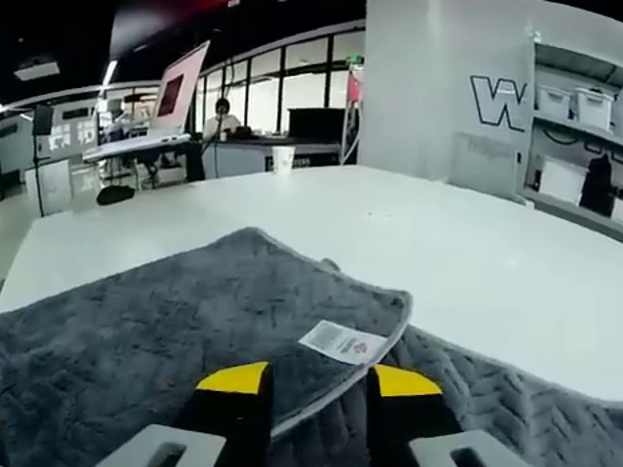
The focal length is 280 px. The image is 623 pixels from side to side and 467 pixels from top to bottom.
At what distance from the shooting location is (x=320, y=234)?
0.39m

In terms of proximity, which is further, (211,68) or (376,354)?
(211,68)

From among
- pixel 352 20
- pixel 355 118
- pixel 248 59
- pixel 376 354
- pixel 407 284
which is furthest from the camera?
pixel 248 59

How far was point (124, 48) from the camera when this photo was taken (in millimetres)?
592

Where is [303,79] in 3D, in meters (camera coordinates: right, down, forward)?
(-0.129, -2.419, 3.950)

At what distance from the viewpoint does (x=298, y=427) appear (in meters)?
0.12

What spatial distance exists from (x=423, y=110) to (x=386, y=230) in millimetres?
2401

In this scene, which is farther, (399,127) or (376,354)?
(399,127)

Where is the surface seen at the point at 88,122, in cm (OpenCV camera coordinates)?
(-505.9, -256.5, 452.8)

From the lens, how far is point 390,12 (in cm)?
211.7

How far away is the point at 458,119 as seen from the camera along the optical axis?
2.23 m

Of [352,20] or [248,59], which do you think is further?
[248,59]

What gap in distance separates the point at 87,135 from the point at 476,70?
23.356 feet

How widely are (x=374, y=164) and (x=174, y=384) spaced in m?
2.87

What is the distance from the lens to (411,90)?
7.551ft

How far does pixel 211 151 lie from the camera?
2839 millimetres

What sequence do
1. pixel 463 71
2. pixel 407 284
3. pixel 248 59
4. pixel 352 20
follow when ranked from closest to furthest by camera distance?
1. pixel 407 284
2. pixel 463 71
3. pixel 352 20
4. pixel 248 59

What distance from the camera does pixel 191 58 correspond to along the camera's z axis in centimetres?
58.9

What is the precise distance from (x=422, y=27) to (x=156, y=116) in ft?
8.37

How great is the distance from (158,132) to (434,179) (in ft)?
7.85

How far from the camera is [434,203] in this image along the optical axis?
627mm

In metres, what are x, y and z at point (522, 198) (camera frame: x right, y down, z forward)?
(1.288, -0.224, 1.364)

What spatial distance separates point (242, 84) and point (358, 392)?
5.88 m
